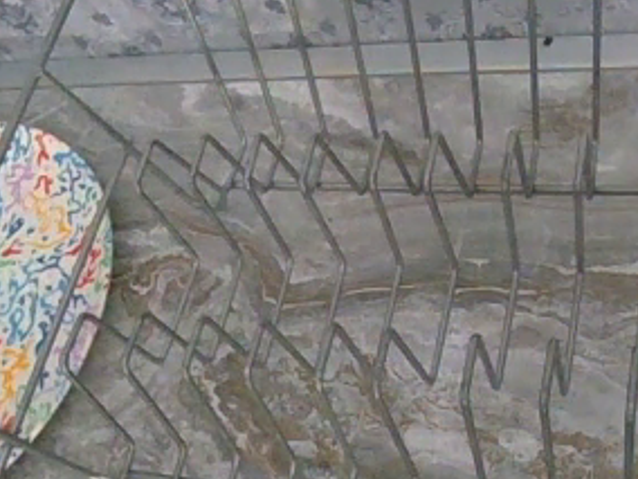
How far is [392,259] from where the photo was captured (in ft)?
1.344

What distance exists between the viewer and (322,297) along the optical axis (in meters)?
0.411

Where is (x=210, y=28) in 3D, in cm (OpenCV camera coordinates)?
(-6.3, -12.3, 53.4)

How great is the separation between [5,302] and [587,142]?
1.008 ft

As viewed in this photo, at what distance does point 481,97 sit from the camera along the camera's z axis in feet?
1.455

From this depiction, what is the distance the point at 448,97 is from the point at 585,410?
0.181 metres

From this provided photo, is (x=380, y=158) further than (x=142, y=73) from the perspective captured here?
No

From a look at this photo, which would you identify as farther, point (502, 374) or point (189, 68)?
point (189, 68)

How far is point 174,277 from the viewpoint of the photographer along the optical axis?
0.447 metres

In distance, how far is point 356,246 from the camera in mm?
420

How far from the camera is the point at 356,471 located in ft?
1.136

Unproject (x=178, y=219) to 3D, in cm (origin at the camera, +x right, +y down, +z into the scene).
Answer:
(-7.3, -1.0, 46.7)

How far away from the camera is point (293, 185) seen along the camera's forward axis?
17.71 inches

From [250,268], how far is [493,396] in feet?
0.460

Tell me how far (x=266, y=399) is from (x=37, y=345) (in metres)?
0.133

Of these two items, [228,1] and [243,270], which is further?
[228,1]

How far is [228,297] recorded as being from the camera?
42.5 cm

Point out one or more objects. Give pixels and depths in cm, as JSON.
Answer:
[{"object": "empty rack", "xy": [425, 466], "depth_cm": 35.1}]
